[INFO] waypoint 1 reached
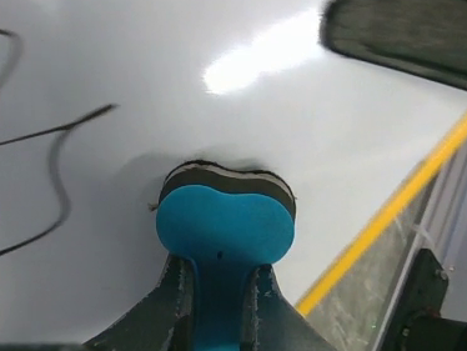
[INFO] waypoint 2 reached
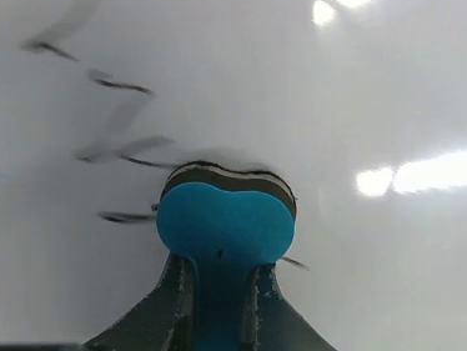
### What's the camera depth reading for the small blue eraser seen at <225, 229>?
12.5 centimeters.

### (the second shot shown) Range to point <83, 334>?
16.8 centimeters.

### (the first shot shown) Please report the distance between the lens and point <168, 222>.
12.6 centimeters.

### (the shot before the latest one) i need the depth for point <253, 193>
12.3 centimeters.

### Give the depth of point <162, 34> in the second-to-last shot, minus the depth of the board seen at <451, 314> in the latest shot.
-3.6 centimeters.

